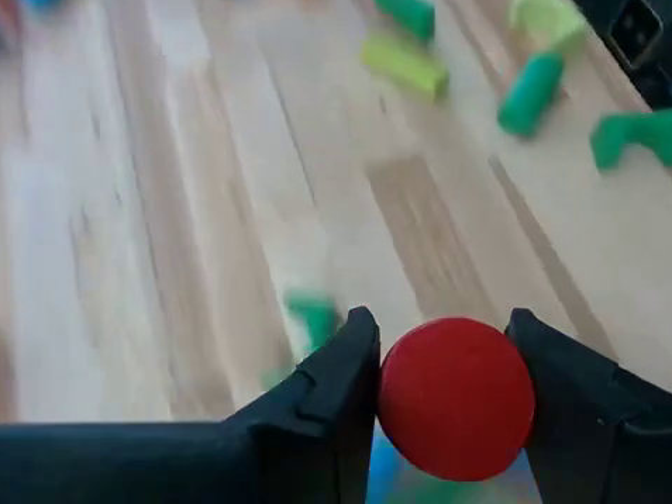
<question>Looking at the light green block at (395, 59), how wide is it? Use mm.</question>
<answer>32mm.</answer>
